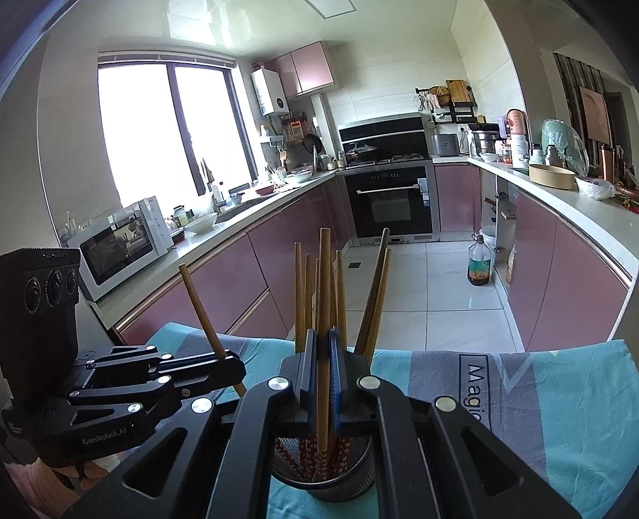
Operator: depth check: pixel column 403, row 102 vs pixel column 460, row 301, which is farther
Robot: pixel column 403, row 102
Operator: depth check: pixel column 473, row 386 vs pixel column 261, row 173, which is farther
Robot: pixel column 261, row 173
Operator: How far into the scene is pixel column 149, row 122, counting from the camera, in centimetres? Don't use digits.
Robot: one hundred seven centimetres
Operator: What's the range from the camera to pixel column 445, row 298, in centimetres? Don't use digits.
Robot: one hundred forty-two centimetres
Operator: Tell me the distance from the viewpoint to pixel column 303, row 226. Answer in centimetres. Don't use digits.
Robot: one hundred fifty-nine centimetres
